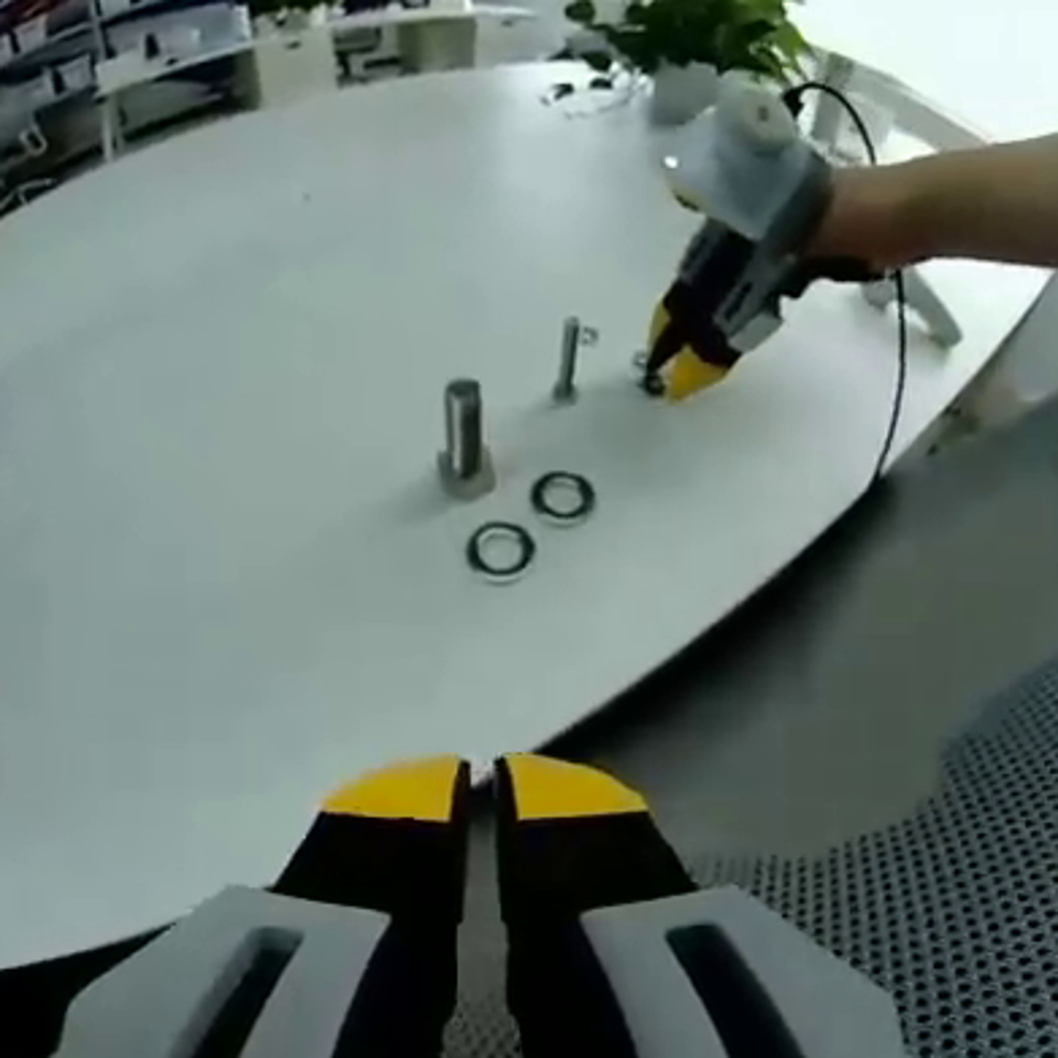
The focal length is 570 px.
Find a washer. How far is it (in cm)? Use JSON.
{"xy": [499, 531], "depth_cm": 30.7}
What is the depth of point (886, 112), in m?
0.90
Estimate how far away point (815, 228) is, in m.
0.24
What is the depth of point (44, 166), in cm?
359.3
